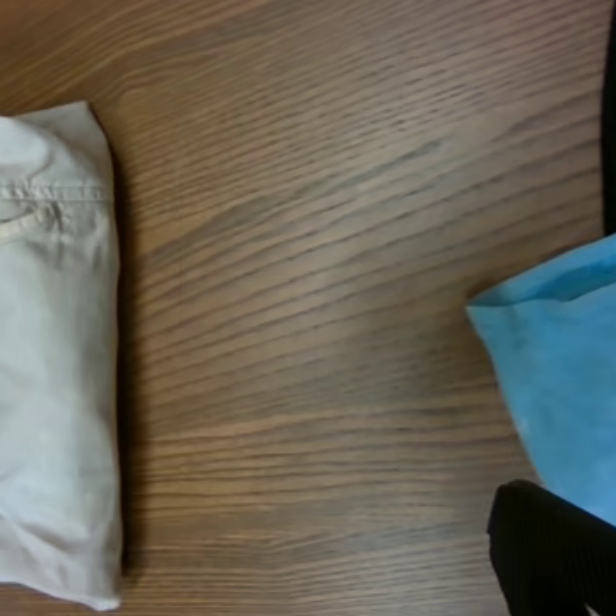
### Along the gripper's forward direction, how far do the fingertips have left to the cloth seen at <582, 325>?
~15.1 centimetres.

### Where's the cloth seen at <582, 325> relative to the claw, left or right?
Right.

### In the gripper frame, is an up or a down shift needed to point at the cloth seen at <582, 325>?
Down.

